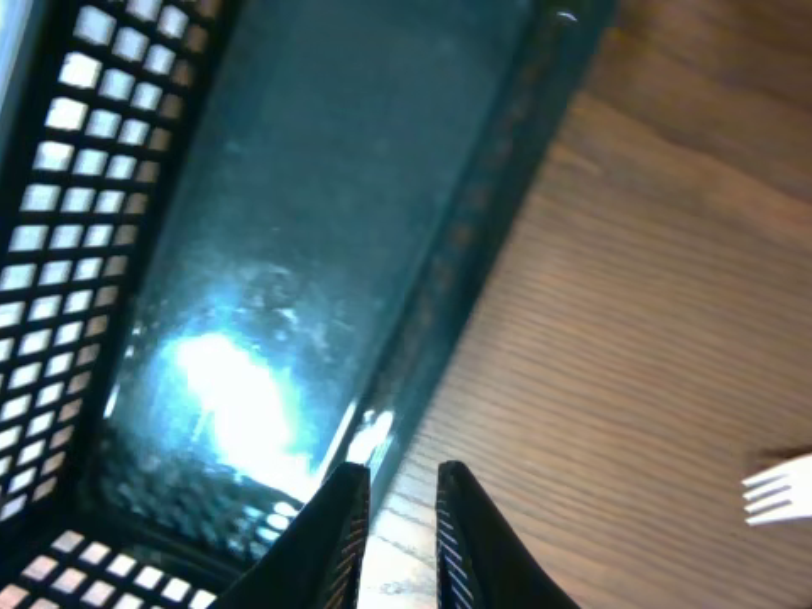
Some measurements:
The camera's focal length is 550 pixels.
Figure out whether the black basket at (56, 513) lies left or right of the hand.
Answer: left
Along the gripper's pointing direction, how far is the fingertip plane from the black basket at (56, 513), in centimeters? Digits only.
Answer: 9.6
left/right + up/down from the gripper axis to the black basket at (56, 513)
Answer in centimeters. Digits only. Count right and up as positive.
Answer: (-14.3, -10.3)
